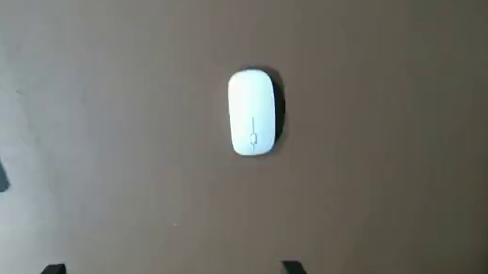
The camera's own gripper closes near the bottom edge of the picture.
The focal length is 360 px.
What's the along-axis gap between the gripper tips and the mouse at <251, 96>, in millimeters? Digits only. 318
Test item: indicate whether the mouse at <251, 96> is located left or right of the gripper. right
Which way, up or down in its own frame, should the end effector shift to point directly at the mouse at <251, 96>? up
